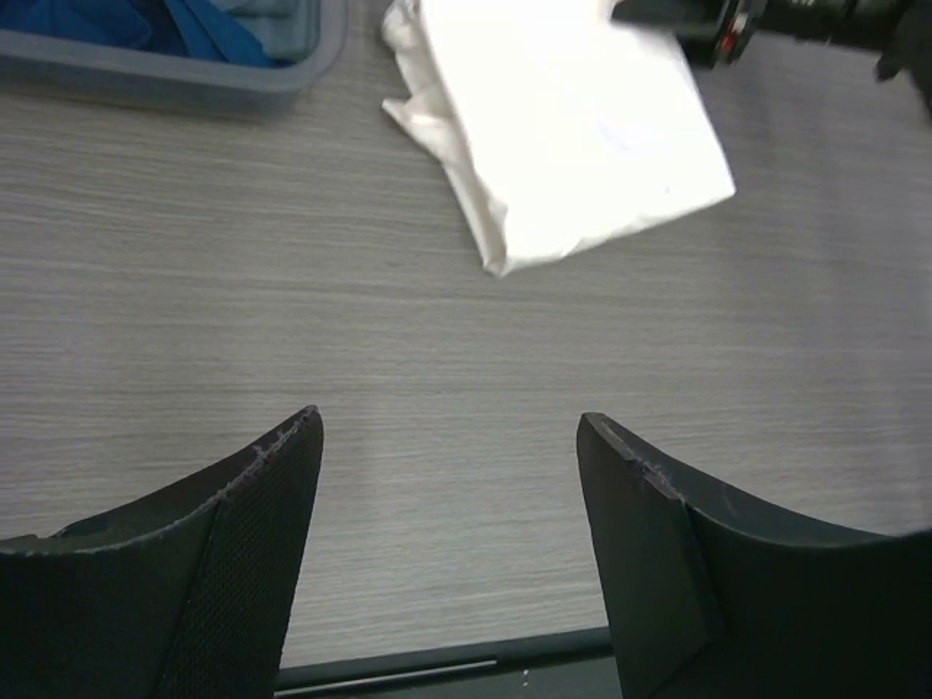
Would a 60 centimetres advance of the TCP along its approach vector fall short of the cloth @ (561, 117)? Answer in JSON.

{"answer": false}

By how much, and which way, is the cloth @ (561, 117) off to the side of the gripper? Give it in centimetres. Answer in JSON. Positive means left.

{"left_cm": -7.2}

